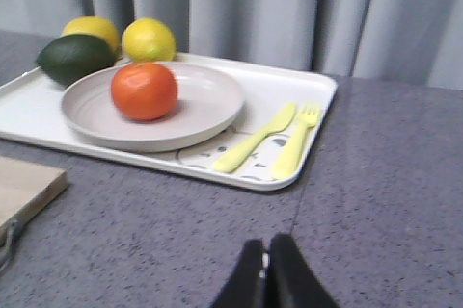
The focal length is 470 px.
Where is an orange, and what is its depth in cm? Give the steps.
Pixel: (145, 87)
Edges: (111, 94), (177, 88)
Size in pixels = sqrt((177 - 111)**2 + (94 - 88)**2) = 66 px
True size ~ 6.8 cm
Distance = focal length * true size / size in pixels = 470 * 6.8 / 66 = 48.4 cm
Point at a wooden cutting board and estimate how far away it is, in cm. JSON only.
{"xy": [3, 190], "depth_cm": 39.4}
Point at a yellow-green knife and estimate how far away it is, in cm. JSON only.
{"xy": [234, 156], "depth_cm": 46.4}
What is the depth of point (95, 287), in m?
0.330
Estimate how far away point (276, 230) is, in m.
0.389
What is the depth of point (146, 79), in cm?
49.6
